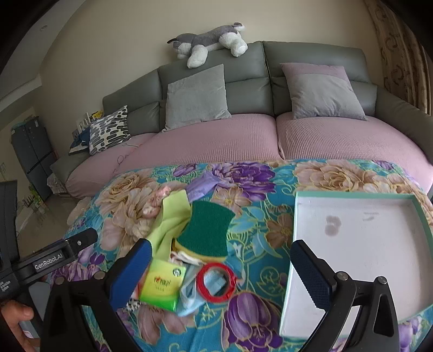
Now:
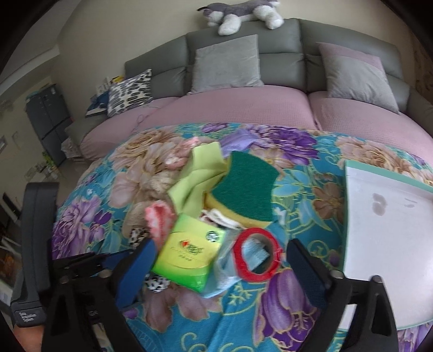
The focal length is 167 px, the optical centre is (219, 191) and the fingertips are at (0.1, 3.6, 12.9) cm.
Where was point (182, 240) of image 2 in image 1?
[156, 277]
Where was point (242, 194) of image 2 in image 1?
[200, 238]
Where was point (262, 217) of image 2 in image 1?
[218, 254]
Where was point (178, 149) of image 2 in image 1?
[152, 198]
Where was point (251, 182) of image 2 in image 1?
[208, 227]
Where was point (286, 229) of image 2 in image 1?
[242, 260]
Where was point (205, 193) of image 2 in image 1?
[173, 239]
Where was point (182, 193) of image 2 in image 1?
[156, 239]
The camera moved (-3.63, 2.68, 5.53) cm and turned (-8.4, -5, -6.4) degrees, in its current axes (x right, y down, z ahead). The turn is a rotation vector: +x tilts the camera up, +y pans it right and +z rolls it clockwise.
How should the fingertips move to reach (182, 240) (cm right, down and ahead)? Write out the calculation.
Match in image 1: (156, 277)
Lens distortion: too large to triangulate
Depth by eye ≈ 14.0 cm
Right of the camera ≈ -3.3 cm
Down from the camera ≈ 4.3 cm
Offset = (right, down, depth) − fingertips = (-3.3, 4.3, 14.0) − (0.1, 3.6, 12.9) = (-3.4, 0.7, 1.1) cm
Between the fingers? maybe
